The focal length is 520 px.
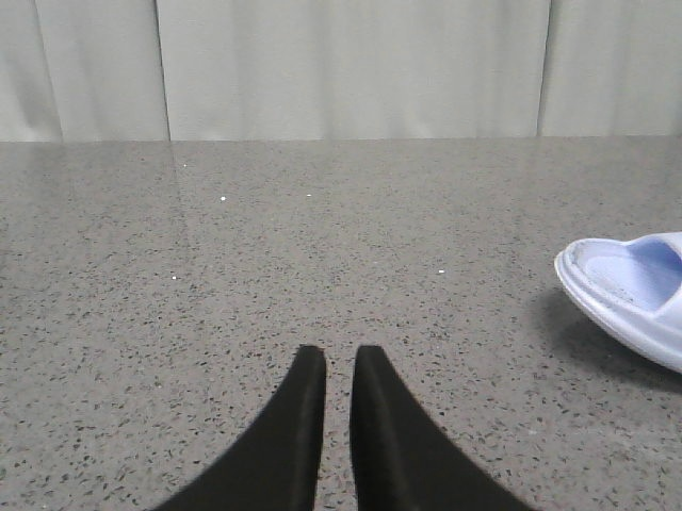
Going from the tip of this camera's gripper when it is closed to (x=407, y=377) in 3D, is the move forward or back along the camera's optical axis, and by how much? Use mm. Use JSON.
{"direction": "forward", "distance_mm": 118}

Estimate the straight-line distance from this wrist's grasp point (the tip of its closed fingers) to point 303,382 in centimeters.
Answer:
2.5

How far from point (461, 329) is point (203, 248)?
0.179 meters

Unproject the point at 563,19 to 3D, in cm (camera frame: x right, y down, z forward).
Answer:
(24.0, -23.2, 57.4)

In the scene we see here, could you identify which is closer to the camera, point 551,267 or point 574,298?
point 574,298

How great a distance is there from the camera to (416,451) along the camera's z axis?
7.5 centimetres

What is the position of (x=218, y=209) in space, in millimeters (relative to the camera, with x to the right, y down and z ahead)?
(-97, -20, 414)

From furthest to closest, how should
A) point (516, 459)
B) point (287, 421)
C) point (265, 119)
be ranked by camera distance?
point (265, 119) > point (516, 459) > point (287, 421)

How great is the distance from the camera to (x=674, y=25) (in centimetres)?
59.6

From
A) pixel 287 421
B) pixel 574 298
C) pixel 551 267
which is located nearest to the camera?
pixel 287 421

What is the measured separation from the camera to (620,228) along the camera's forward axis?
0.381 meters

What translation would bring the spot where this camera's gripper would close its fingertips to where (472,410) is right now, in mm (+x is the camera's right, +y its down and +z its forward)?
(54, 39, 100)

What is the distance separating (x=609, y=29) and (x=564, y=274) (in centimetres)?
46.2

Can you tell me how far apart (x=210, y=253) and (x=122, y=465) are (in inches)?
6.64

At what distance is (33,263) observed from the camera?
333 millimetres

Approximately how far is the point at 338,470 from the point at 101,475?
0.275 ft

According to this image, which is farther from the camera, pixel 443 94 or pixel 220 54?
pixel 443 94

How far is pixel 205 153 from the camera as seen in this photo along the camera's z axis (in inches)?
21.70

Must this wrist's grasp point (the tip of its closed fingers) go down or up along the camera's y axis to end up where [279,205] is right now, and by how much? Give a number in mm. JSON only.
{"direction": "up", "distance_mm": 56}

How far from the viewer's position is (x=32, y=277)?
31.8cm

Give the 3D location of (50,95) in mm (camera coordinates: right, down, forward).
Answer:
(-311, -148, 567)

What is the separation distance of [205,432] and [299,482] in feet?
0.506

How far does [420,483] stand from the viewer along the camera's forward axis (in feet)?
0.219

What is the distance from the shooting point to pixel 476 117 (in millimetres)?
615

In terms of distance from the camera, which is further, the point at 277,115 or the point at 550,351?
the point at 277,115

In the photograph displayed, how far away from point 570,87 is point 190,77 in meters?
0.426

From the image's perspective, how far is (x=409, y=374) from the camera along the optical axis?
0.775 ft
